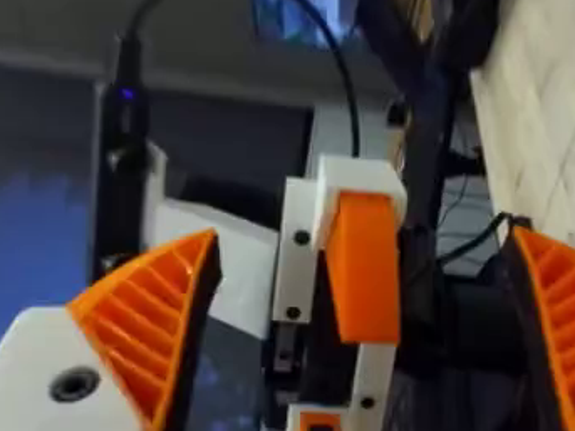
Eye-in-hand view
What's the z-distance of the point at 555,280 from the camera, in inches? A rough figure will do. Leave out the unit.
7
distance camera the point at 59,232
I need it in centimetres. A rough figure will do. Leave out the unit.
277
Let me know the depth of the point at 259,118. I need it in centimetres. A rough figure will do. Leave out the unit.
340
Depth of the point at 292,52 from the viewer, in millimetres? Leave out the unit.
3220
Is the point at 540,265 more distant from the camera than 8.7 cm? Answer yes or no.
yes
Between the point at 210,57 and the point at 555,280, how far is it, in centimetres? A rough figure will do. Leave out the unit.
327
